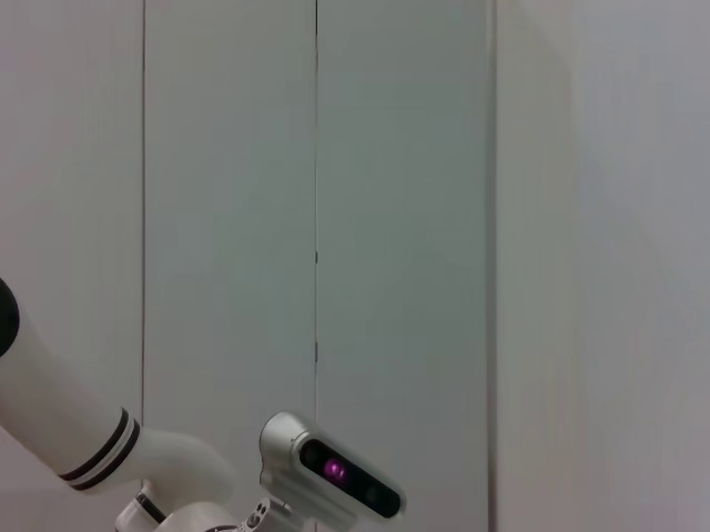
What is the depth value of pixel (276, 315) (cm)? 145.5 cm
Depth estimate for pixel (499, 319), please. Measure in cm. 139.3 cm
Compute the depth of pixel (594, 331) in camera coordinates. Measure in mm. 956 mm
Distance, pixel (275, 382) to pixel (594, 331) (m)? 0.736 m
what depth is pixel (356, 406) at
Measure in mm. 1458 mm
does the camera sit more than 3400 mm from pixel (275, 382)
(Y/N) N
